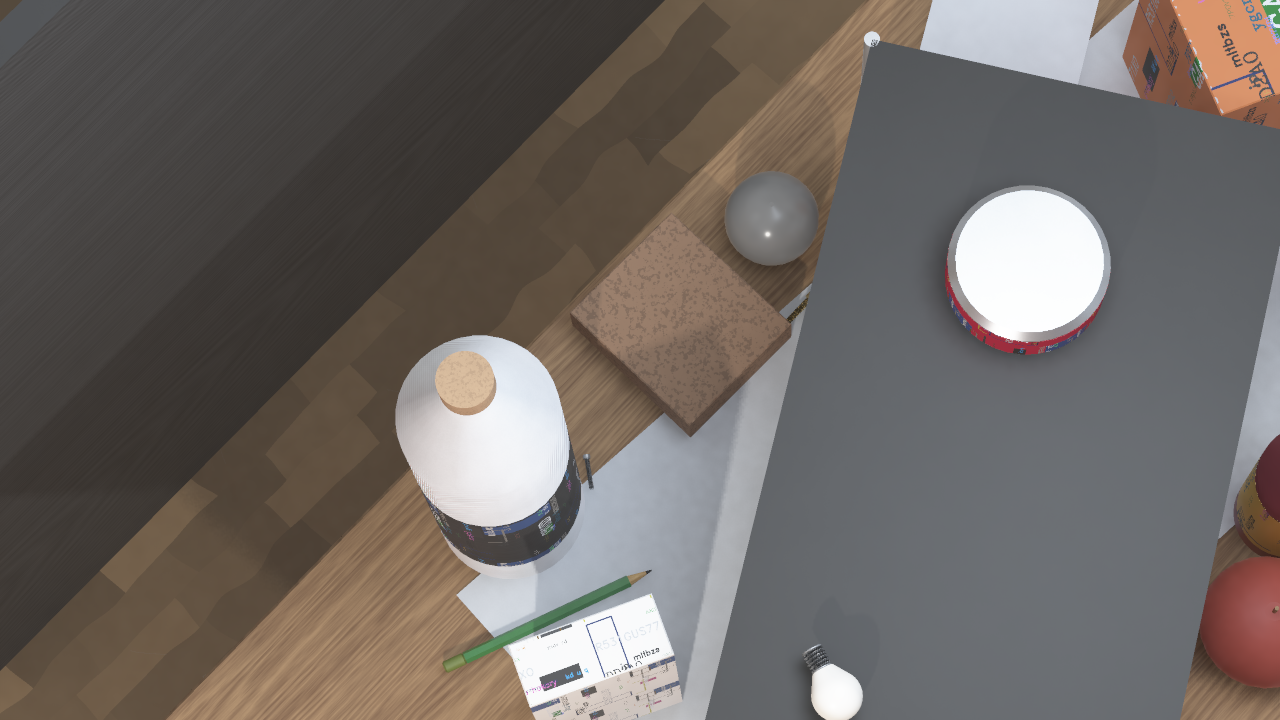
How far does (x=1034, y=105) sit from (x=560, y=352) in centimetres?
36.7

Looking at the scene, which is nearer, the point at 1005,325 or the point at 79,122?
the point at 1005,325

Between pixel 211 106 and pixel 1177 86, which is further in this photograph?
pixel 211 106

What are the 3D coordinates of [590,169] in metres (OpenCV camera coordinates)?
(-0.041, -0.159, 2.792)

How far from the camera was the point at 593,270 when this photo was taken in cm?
277.0

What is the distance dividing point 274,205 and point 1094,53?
663mm

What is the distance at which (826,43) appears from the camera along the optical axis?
206.3cm

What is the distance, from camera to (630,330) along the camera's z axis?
1987mm

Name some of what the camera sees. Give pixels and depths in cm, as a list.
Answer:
- ball (771, 218): 197.8 cm
- bulb (832, 687): 169.8 cm

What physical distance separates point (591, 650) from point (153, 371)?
0.767m

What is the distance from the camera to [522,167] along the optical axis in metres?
2.795

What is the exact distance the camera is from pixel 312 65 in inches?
89.77

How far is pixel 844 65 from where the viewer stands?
81.04 inches

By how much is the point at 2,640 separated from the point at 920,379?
1124 mm

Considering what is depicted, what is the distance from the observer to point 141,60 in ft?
6.704

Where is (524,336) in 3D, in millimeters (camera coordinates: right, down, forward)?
(-95, -19, 2759)

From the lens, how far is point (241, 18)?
2.121m
